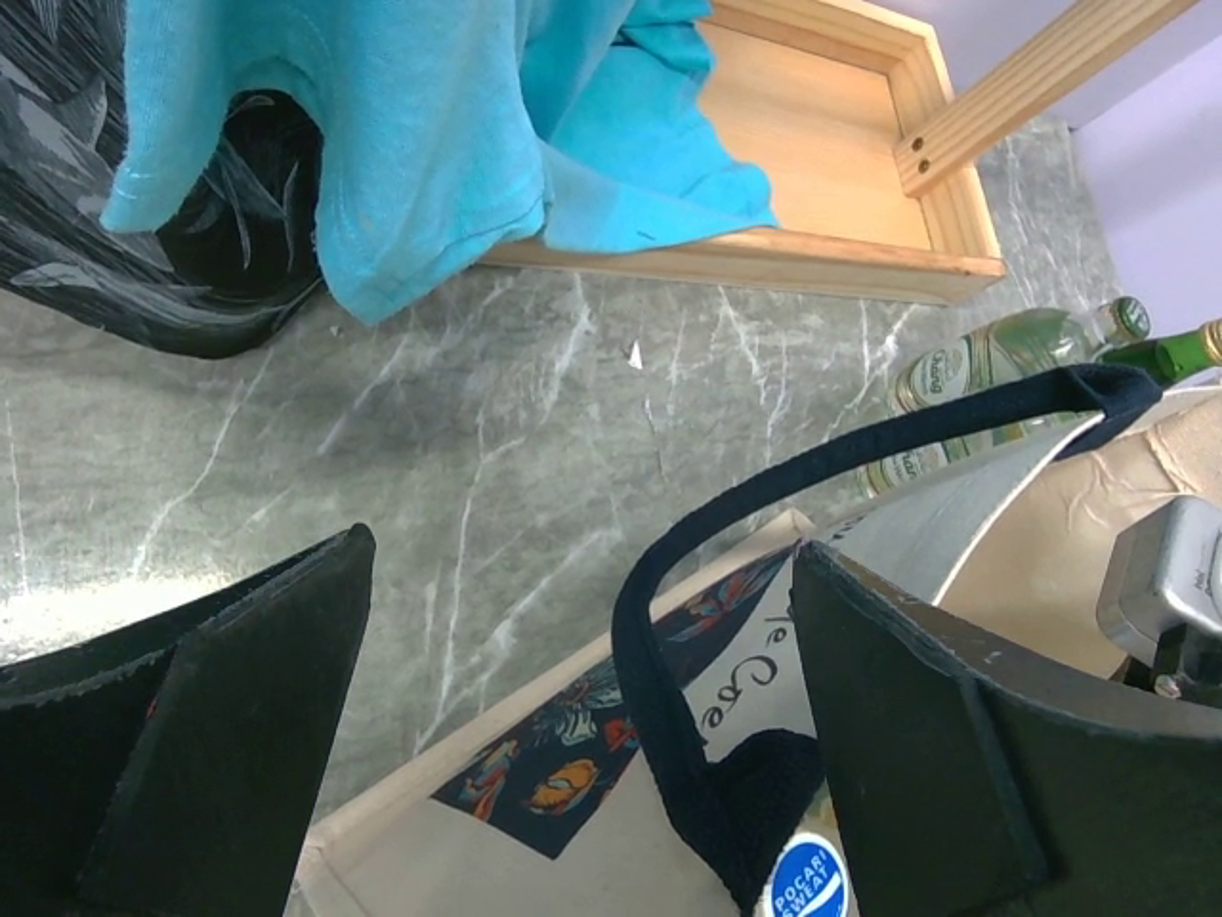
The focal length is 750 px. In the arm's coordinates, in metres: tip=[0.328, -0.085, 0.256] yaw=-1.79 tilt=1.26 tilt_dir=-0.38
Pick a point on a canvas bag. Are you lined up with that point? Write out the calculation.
Canvas bag: at (363, 860)
Going straight down, the gripper lands at: (368, 650)
Error right in the picture ≈ 0.004 m
Error up in the picture ≈ -0.087 m
Picture right, in the arm's axes = (cos(yaw), sin(yaw)) = (cos(-1.79), sin(-1.79)) = (-0.217, -0.976)
Picture up, in the arm's axes = (-sin(yaw), cos(yaw)) = (0.976, -0.217)
Move = error right × picture right + error up × picture up = 0.004 × (-0.217, -0.976) + (-0.087) × (0.976, -0.217) = (-0.086, 0.015) m
Target = tip + move = (0.328, -0.085) + (-0.086, 0.015) = (0.242, -0.070) m
Distance to move = √((-0.086)² + 0.015²) = 0.087 m
Lined up (within 0.02 m)? 0.087 ≥ 0.02, so no
